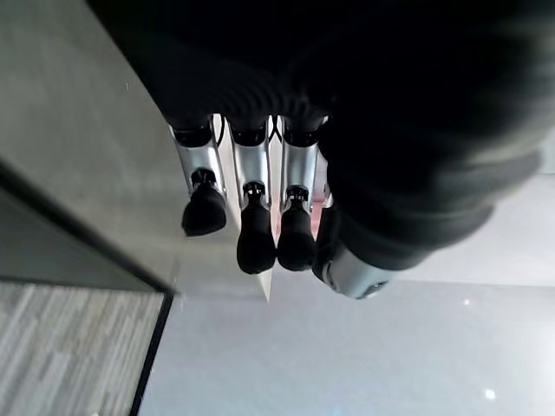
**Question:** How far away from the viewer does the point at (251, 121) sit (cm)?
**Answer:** 11.3 centimetres, roughly.

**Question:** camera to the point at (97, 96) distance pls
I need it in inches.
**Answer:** Around 5.4 inches.

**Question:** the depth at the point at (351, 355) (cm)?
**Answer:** Its depth is about 131.6 centimetres.

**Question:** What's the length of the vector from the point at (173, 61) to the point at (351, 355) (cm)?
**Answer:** About 146.6 centimetres, straight-line.

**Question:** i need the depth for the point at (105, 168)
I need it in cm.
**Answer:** It's 18.0 centimetres away.

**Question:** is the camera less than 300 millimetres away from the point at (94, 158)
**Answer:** Yes.

